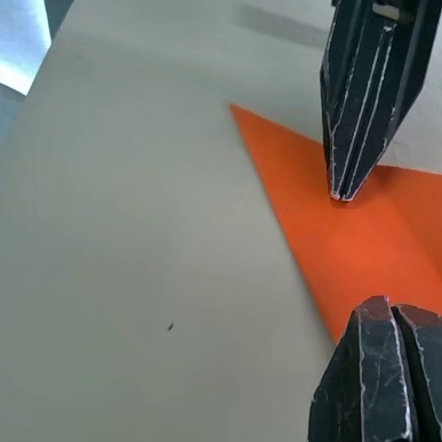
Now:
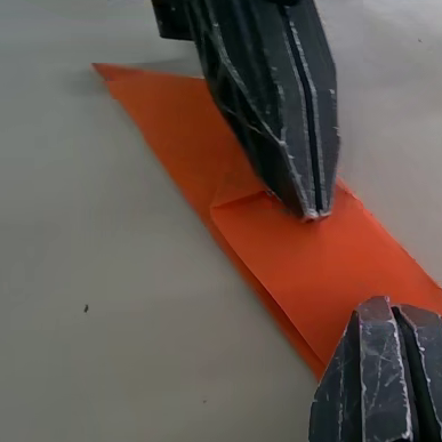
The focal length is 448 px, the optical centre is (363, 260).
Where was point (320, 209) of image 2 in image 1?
moved
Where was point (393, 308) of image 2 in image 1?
on the gripper
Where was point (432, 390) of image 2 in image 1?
on the gripper
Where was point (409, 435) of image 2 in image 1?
on the gripper
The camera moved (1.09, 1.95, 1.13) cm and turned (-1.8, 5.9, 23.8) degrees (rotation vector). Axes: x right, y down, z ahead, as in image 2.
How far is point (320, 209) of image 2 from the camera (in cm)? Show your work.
In image 1: it moved, so can't triangulate
Estimated depth ≈ 11.4 cm
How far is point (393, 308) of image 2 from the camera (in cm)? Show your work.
In image 1: it moves with the camera, so can't triangulate
Estimated depth ≈ 9.7 cm
